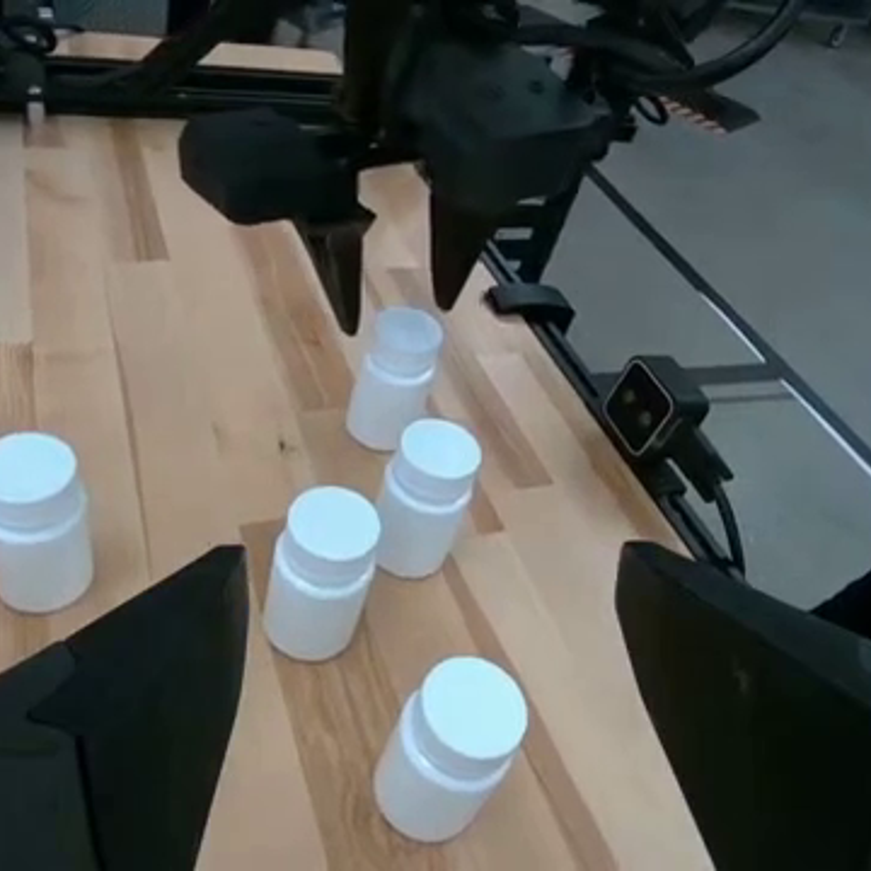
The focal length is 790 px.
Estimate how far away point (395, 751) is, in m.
0.270
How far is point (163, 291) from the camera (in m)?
0.498
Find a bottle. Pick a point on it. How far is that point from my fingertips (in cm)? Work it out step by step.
Where the fingertips would meet: pixel (443, 580), depth ≈ 11.0 cm
Bottle: pixel (453, 741), depth ≈ 24.3 cm
Ahead = object depth - fingertip depth = 24.3 - 11.0 = 13.3 cm
Right of the fingertips ≈ 1.6 cm
Down from the fingertips ≈ 7.3 cm
Total distance = √(ahead² + right² + down²) = √(13.3² + 1.6² + 7.3²) = 15.3 cm
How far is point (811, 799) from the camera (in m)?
0.067
